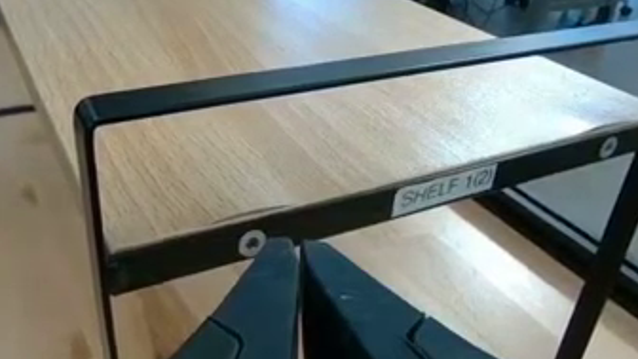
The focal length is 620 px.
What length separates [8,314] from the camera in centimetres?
30.4

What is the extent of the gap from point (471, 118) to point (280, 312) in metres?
0.161

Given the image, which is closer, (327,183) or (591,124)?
(327,183)

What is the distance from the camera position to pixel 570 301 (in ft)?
1.200

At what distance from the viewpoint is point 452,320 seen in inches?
13.49

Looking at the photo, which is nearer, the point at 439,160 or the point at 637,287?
the point at 439,160

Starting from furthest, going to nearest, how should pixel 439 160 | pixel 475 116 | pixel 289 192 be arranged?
pixel 475 116 → pixel 439 160 → pixel 289 192

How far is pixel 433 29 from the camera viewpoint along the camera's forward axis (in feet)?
1.028

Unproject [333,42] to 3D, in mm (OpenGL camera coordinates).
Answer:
(6, 64, -289)

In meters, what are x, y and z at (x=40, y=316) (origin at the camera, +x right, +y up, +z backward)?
(-0.144, -0.071, -0.306)

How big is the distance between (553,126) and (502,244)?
0.634ft

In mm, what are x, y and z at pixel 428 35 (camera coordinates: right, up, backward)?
(52, 70, -307)

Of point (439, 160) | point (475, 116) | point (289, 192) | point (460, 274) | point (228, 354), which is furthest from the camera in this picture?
point (460, 274)

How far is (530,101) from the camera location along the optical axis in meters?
0.237

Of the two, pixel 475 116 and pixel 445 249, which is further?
pixel 445 249

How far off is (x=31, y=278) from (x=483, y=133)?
25.4cm

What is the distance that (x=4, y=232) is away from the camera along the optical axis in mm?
358

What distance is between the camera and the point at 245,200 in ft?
0.559

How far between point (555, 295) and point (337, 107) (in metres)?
0.216

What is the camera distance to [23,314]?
30.5 centimetres

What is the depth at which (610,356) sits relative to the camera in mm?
338

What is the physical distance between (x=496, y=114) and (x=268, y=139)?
3.28 inches

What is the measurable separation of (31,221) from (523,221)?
1.044ft
